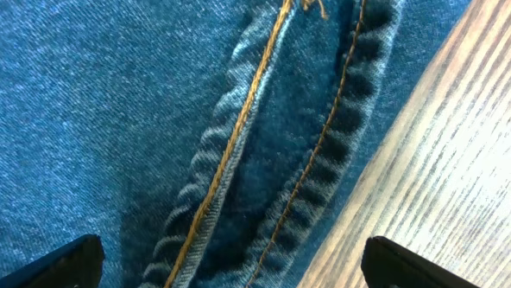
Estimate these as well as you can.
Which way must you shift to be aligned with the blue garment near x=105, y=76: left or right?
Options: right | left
left
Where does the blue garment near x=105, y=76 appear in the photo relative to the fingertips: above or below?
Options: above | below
above
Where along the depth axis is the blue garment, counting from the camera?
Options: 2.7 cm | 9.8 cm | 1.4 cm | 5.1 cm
9.8 cm
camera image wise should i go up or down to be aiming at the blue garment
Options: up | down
up
